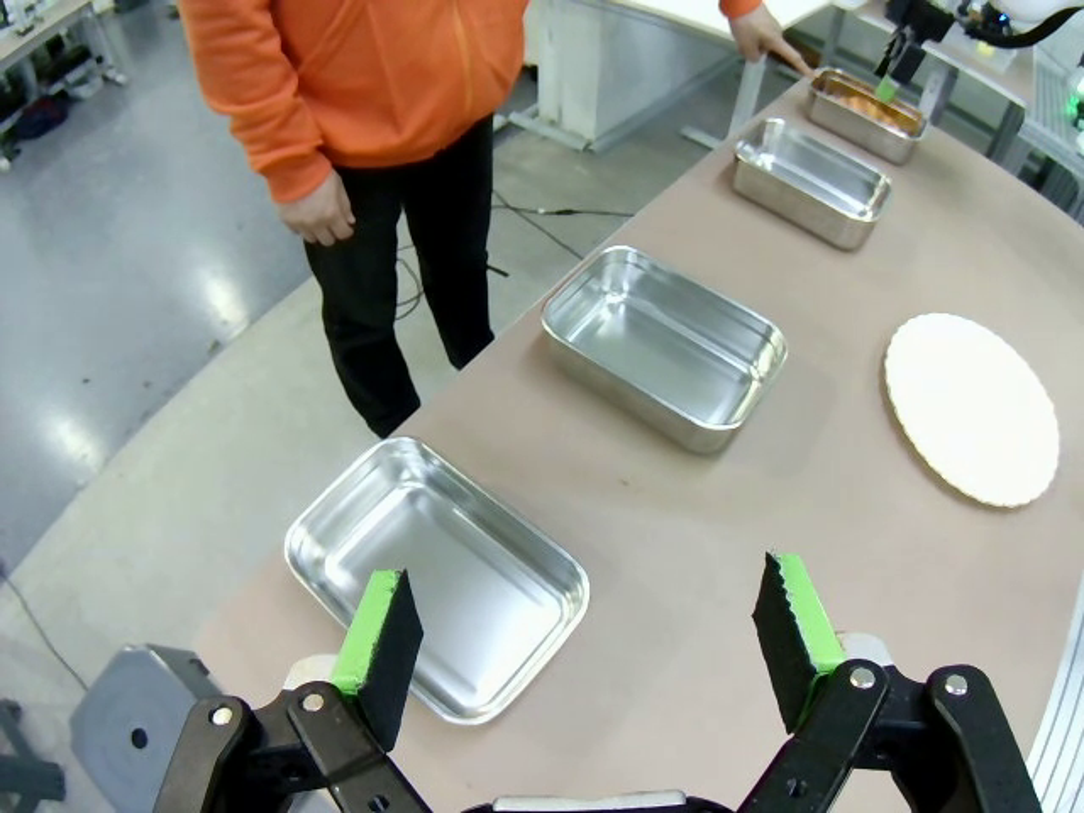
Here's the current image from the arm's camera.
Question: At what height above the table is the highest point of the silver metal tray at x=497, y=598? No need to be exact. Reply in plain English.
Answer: Its top is 47 millimetres up.

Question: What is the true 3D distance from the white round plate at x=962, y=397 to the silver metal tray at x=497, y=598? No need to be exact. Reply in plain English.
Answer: It comes to 479 millimetres.

